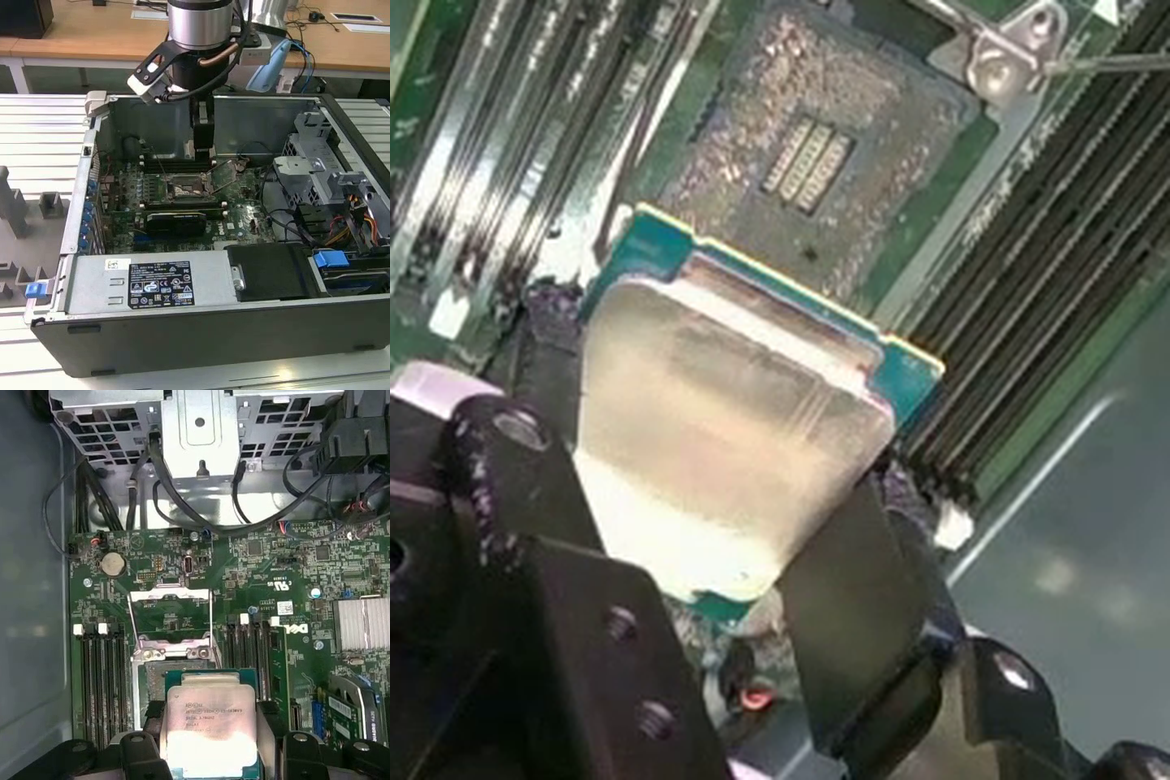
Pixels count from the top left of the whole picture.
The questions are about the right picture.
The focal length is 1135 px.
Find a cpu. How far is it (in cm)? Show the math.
Position in the image: (727, 422)
Endpoints: (581, 356), (842, 496)
Size in pixels = √((842 − 581)² + (496 − 356)²) = 296 px
True size ≈ 4.0 cm
Depth = focal length × true size ÷ size in pixels = 1135 × 4.0 ÷ 296 = 15.3 cm
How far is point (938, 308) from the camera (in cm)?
26.4
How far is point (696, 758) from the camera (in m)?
0.077
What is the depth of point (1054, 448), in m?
0.281
